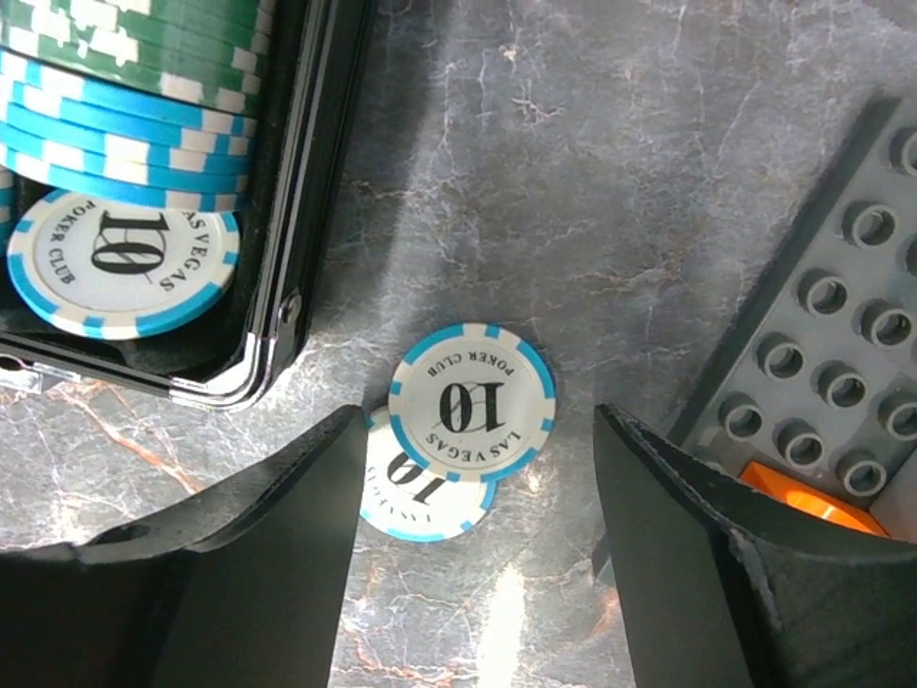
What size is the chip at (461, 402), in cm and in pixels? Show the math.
True size: about 4.0 cm
Edges: (389, 402), (555, 402)
Apparent size = 555 - 389 = 166 px
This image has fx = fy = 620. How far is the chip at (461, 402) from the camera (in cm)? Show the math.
Depth = focal length * true size / apparent size = 620 * 4.0 / 166 = 14.9 cm
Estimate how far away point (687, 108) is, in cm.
12.9
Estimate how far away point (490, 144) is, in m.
0.134
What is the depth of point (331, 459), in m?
0.113
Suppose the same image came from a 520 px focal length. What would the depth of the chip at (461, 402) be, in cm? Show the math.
Depth = focal length * true size / apparent size = 520 * 4.0 / 166 = 12.5 cm
